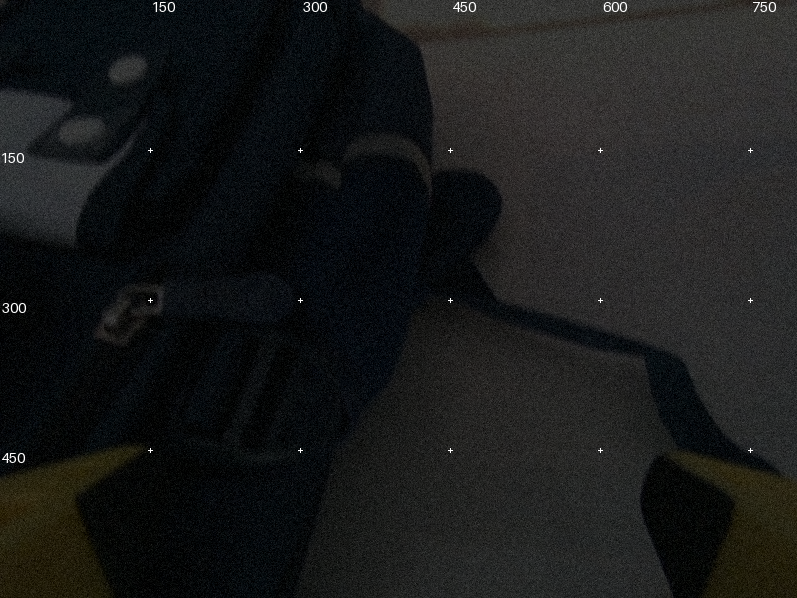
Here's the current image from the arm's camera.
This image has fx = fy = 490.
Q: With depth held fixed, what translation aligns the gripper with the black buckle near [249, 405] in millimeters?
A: 34 left, then 2 up
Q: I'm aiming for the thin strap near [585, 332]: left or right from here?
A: right
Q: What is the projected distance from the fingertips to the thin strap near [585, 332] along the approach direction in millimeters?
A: 91
